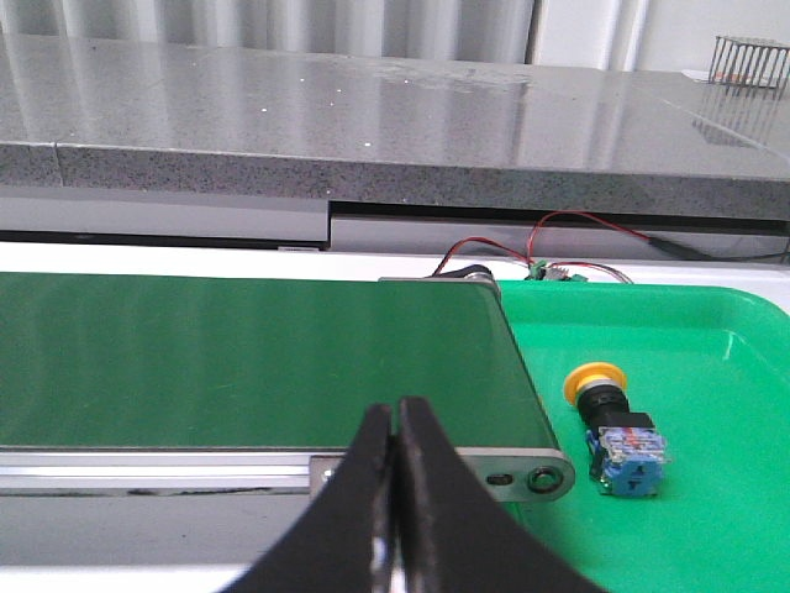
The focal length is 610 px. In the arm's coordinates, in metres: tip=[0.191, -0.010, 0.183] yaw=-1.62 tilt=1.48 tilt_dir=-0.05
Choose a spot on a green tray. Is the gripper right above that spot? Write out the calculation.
Green tray: at (728, 496)
Spot straight below the gripper: below the picture
Offset right in the picture ~ 0.181 m
Offset up in the picture ~ 0.161 m
Picture right, in the arm's axes = (cos(yaw), sin(yaw)) = (cos(-1.62), sin(-1.62)) = (-0.049, -0.999)
Picture up, in the arm's axes = (-sin(yaw), cos(yaw)) = (0.999, -0.049)
Move = offset right * picture right + offset up * picture up = 0.181 * (-0.049, -0.999) + 0.161 * (0.999, -0.049) = (0.152, -0.189) m
Goal = tip + move = (0.191, -0.010) + (0.152, -0.189) = (0.343, -0.199) m
Distance to move = sqrt(0.152**2 + (-0.189)**2) = 0.243 m
Lined up (within 0.02 m)? 0.243 >= 0.02, so no
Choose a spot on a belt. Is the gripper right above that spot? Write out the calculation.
Belt: at (248, 357)
Spot straight below the gripper: below the picture
Offset right in the picture ~ -0.078 m
Offset up in the picture ~ 0.175 m
Picture right, in the arm's axes = (cos(yaw), sin(yaw)) = (cos(-1.62), sin(-1.62)) = (-0.049, -0.999)
Picture up, in the arm's axes = (-sin(yaw), cos(yaw)) = (0.999, -0.049)
Move = offset right * picture right + offset up * picture up = -0.078 * (-0.049, -0.999) + 0.175 * (0.999, -0.049) = (0.179, 0.069) m
Goal = tip + move = (0.191, -0.010) + (0.179, 0.069) = (0.370, 0.059) m
Distance to move = sqrt(0.179**2 + 0.069**2) = 0.192 m
Lined up (within 0.02 m)? 0.192 >= 0.02, so no
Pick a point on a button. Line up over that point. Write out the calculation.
Button: at (614, 428)
Spot straight below the gripper: below the picture
Offset right in the picture ~ 0.119 m
Offset up in the picture ~ 0.178 m
Picture right, in the arm's axes = (cos(yaw), sin(yaw)) = (cos(-1.62), sin(-1.62)) = (-0.049, -0.999)
Picture up, in the arm's axes = (-sin(yaw), cos(yaw)) = (0.999, -0.049)
Move = offset right * picture right + offset up * picture up = 0.119 * (-0.049, -0.999) + 0.178 * (0.999, -0.049) = (0.172, -0.128) m
Goal = tip + move = (0.191, -0.010) + (0.172, -0.128) = (0.363, -0.138) m
Distance to move = sqrt(0.172**2 + (-0.128)**2) = 0.214 m
Already lined up (within 0.02 m)? 0.214 >= 0.02, so no
